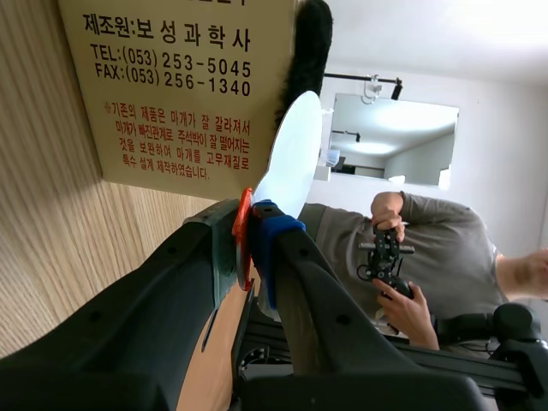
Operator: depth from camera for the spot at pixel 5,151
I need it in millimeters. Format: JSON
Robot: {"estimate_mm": 130}
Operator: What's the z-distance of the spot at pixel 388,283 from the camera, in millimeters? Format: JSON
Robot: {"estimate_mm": 796}
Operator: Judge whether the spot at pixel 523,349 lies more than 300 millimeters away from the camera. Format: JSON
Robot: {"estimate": true}
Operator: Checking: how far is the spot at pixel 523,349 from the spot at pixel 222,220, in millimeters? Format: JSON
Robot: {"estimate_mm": 917}
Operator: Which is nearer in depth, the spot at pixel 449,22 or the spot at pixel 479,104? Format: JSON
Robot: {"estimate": "spot at pixel 449,22"}
